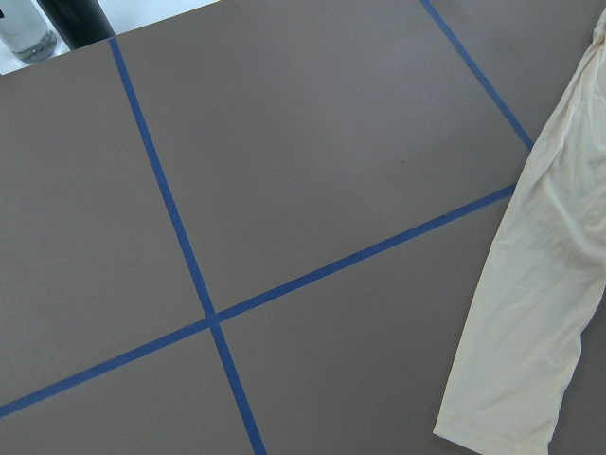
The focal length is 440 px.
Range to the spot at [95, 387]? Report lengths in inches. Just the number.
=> 16.7
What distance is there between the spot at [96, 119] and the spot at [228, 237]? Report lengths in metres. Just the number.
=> 0.231
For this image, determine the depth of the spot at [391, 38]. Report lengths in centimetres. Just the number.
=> 56.6
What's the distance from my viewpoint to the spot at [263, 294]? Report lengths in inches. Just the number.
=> 17.8
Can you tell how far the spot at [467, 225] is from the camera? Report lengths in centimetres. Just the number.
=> 47.1
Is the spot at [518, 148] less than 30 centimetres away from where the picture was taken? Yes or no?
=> No.
